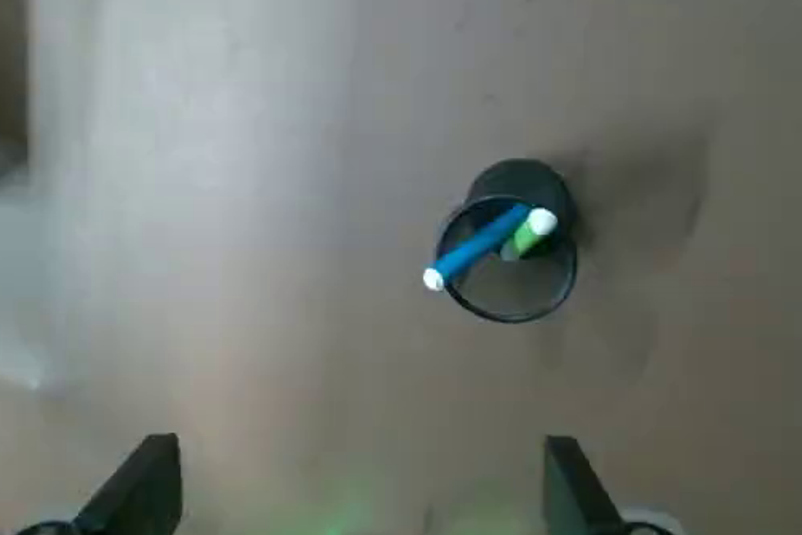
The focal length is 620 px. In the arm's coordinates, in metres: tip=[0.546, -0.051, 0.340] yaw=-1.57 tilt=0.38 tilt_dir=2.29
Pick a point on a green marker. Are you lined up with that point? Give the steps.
Green marker: pixel (542, 221)
Where the gripper would land: (519, 142)
Error right in the image ≈ 0.028 m
Error up in the image ≈ -0.018 m
Image right, in the arm's axes = (cos(yaw), sin(yaw)) = (cos(-1.57), sin(-1.57)) = (0.001, -1.000)
Image up, in the arm's axes = (-sin(yaw), cos(yaw)) = (1.000, 0.001)
Move = error right * image right + error up * image up = 0.028 * (0.001, -1.000) + (-0.018) * (1.000, 0.001) = (-0.018, -0.028) m
New position = tip + move = (0.546, -0.051) + (-0.018, -0.028) = (0.528, -0.079) m
Length of the move = sqrt((-0.018)^2 + (-0.028)^2) = 0.033 m
Lined up (within 0.02 m)? 0.033 >= 0.02, so no
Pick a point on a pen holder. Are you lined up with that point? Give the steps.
Pen holder: pixel (523, 294)
Where the gripper would land: (519, 142)
Error right in the image ≈ 0.015 m
Error up in the image ≈ -0.100 m
Image right, in the arm's axes = (cos(yaw), sin(yaw)) = (cos(-1.57), sin(-1.57)) = (0.001, -1.000)
Image up, in the arm's axes = (-sin(yaw), cos(yaw)) = (1.000, 0.001)
Move = error right * image right + error up * image up = 0.015 * (0.001, -1.000) + (-0.100) * (1.000, 0.001) = (-0.100, -0.015) m
New position = tip + move = (0.546, -0.051) + (-0.100, -0.015) = (0.446, -0.066) m
Length of the move = sqrt((-0.100)^2 + (-0.015)^2) = 0.101 m
Lined up (within 0.02 m)? 0.101 >= 0.02, so no
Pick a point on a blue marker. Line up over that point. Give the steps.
Blue marker: pixel (502, 229)
Where the gripper would land: (519, 142)
Error right in the image ≈ 0.003 m
Error up in the image ≈ -0.030 m
Image right, in the arm's axes = (cos(yaw), sin(yaw)) = (cos(-1.57), sin(-1.57)) = (0.001, -1.000)
Image up, in the arm's axes = (-sin(yaw), cos(yaw)) = (1.000, 0.001)
Move = error right * image right + error up * image up = 0.003 * (0.001, -1.000) + (-0.030) * (1.000, 0.001) = (-0.030, -0.003) m
New position = tip + move = (0.546, -0.051) + (-0.030, -0.003) = (0.516, -0.054) m
Length of the move = sqrt((-0.030)^2 + (-0.003)^2) = 0.030 m
Lined up to begin with (within 0.02 m)? 0.030 >= 0.02, so no
